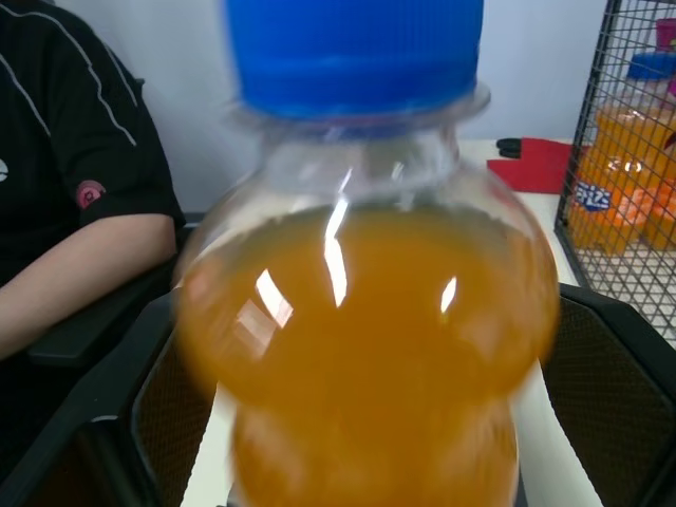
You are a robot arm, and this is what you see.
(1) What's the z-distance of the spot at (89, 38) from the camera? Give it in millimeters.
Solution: roughly 600 millimeters
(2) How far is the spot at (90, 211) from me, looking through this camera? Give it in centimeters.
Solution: roughly 52.9 centimeters
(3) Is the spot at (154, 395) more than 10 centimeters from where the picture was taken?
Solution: no
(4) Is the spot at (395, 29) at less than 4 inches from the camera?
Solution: yes
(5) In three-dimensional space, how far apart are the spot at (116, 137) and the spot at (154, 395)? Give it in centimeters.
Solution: roughly 60.2 centimeters
